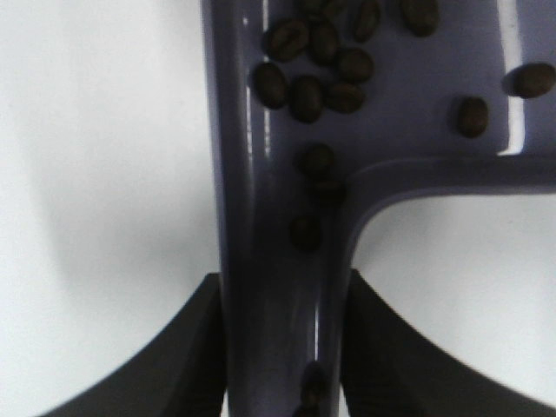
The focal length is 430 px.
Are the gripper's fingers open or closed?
Partly open, with a gap between them
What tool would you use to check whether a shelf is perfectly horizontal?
A spirit level
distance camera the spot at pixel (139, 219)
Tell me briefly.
Somewhere near 13.9 centimeters.
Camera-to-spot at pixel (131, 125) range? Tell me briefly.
Its depth is about 12.8 centimeters.
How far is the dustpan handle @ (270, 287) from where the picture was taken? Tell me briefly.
13.6 centimeters.
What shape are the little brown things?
They are small rounded ovals, like beans.
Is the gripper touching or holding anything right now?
It appears to have its two dark fingertips on either side of the narrow part of a dark, smooth object with brown beans on it.
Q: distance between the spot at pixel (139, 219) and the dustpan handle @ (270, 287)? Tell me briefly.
Approximately 4.8 centimeters.
